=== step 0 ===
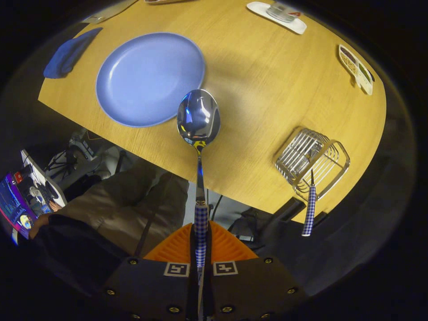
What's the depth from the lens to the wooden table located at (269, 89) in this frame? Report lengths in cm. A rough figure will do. Around 21cm.
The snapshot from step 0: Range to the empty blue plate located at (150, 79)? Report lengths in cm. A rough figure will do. Around 19cm.
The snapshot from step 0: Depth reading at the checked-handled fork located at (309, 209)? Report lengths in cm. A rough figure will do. Around 17cm.
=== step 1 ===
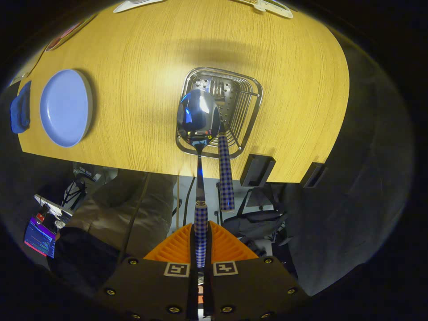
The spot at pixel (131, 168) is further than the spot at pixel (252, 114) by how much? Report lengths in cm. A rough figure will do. Around 6cm.
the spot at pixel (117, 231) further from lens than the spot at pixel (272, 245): Nope.
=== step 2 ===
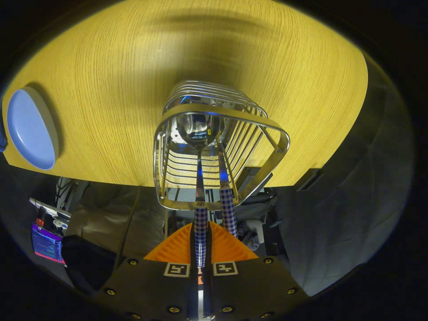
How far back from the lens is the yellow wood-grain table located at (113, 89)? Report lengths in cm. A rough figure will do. Around 11cm.
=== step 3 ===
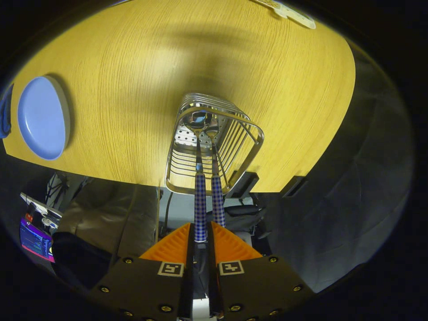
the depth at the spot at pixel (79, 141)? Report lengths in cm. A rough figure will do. Around 18cm.
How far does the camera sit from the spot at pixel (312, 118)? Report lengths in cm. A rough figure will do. Around 21cm.
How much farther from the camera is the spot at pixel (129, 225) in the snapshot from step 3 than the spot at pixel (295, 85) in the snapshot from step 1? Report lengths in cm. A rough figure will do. 14cm.
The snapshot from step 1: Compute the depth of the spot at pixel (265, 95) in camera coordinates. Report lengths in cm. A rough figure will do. Around 20cm.
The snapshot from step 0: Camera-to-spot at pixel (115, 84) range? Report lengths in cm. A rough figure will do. Around 19cm.
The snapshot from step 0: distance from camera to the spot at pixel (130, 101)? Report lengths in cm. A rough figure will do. Around 21cm.
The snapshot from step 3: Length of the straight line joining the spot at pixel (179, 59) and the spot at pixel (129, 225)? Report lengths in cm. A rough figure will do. Around 45cm.
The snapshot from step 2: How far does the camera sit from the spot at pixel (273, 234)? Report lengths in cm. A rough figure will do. Around 95cm.
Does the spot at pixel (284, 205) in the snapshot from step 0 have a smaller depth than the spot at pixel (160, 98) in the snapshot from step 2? Nope.
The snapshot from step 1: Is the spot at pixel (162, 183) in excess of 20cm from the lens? Yep.
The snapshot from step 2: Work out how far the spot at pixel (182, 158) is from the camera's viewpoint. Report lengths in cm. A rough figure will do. Around 20cm.
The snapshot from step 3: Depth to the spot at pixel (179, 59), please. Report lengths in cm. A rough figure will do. Around 13cm.
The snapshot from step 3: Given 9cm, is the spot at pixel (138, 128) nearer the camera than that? Nope.
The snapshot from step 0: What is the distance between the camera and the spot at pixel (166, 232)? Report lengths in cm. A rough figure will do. Around 32cm.
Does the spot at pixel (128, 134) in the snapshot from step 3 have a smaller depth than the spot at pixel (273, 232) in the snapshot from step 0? Yep.
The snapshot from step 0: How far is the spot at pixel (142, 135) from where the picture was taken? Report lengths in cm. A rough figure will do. Around 24cm.
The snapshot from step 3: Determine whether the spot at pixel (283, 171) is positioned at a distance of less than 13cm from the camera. Nope.
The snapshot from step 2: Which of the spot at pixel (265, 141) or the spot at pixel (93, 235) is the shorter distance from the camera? The spot at pixel (265, 141).
